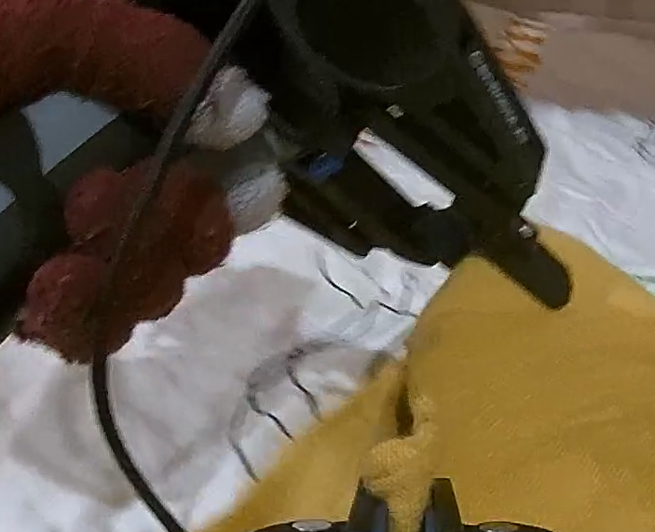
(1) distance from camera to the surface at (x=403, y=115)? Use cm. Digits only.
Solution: 18.0
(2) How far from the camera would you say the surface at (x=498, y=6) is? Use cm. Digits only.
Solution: 113.6
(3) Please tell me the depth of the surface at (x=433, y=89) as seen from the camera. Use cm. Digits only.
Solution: 16.5
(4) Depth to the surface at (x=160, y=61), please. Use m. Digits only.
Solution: 0.145
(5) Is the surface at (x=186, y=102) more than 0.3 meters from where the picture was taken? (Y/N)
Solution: N
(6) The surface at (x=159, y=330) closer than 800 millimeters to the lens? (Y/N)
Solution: Y
